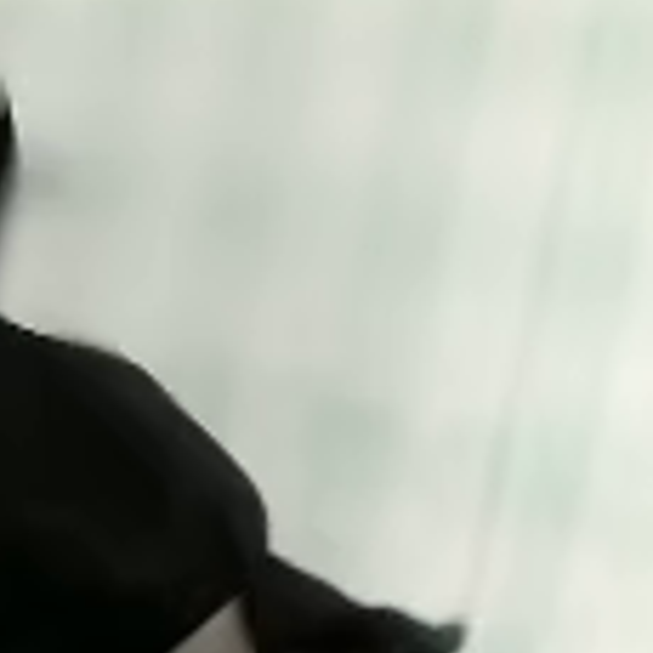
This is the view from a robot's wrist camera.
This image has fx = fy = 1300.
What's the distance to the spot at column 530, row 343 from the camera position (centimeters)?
~52.7 centimeters
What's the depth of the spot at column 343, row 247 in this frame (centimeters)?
~56.7 centimeters
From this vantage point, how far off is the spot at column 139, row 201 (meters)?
~0.601 meters
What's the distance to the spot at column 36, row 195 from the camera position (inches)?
~24.5 inches
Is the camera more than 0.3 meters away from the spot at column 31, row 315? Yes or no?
yes
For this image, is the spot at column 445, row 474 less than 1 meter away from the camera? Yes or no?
yes
